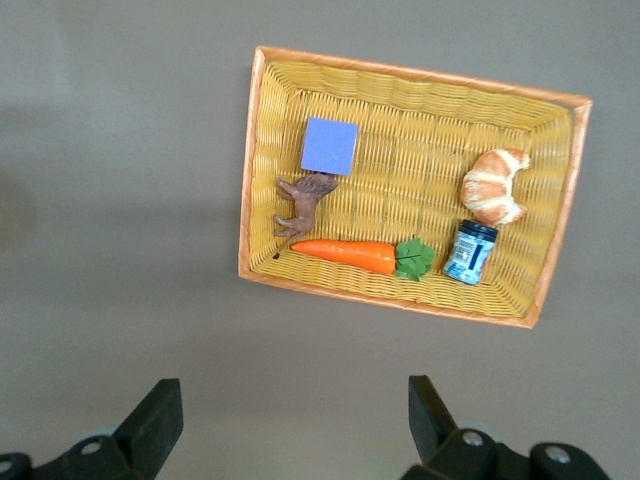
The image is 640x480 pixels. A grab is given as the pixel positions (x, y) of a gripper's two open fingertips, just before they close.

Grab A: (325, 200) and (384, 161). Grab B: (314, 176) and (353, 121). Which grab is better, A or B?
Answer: B

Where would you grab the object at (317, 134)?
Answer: [[298, 143], [361, 152]]

